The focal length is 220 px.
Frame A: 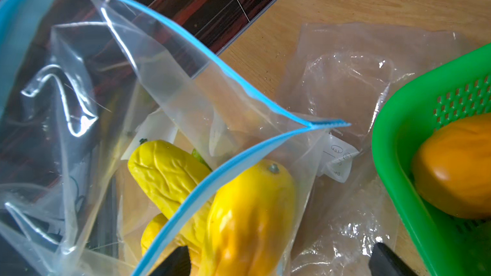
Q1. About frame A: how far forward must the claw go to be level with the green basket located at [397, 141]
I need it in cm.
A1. 9.6 centimetres.

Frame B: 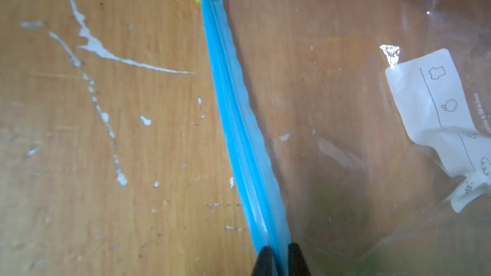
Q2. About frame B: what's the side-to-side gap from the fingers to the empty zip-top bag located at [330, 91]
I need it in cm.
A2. Right by 3.5 centimetres.

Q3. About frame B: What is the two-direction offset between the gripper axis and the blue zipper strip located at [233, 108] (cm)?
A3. Left by 2.2 centimetres / up by 4.9 centimetres.

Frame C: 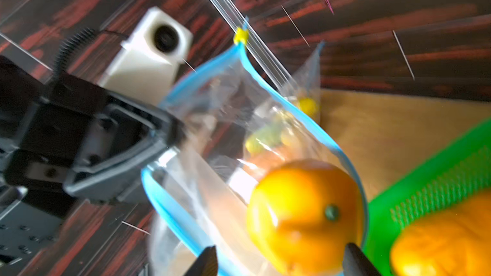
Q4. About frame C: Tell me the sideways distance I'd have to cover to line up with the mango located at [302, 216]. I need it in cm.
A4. Right by 1.4 centimetres.

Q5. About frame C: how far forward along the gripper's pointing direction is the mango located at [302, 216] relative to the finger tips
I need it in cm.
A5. 2.1 centimetres.

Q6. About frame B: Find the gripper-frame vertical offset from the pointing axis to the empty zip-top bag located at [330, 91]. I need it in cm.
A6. Up by 4.8 centimetres.

